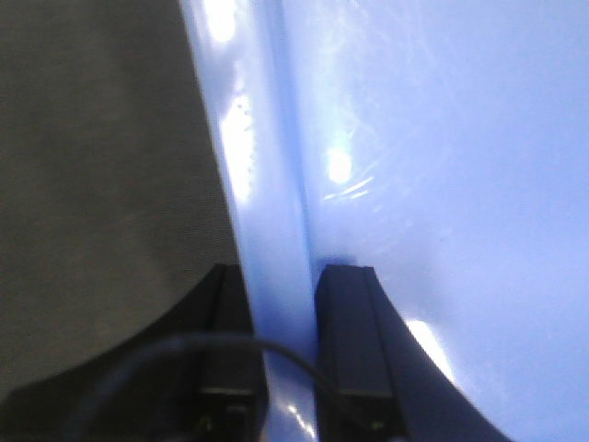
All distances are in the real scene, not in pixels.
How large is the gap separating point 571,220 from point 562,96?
1.48 inches

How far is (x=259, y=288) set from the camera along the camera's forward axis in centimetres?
9.8

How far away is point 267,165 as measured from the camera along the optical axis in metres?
0.10

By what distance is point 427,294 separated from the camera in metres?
0.15

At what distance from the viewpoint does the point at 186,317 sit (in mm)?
88

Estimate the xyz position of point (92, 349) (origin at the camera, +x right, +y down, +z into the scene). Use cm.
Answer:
(-13.2, 10.2, 31.5)

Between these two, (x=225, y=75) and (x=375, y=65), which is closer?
(x=225, y=75)

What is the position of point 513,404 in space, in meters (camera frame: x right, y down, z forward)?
(0.081, 0.072, 0.162)

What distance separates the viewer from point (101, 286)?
315mm

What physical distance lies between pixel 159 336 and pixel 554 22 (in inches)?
4.93

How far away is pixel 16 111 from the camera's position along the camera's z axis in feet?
0.98

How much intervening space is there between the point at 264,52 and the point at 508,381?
0.14m

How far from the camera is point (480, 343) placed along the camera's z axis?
0.15m

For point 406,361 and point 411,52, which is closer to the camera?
point 406,361

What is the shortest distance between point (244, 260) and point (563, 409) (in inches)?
5.44

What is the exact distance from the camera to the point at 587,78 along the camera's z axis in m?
0.15

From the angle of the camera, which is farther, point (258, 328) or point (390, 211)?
point (390, 211)

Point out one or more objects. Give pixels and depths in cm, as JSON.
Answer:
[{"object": "tabletop", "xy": [92, 184], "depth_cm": 30.3}, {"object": "tray", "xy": [442, 184], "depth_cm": 13.6}]
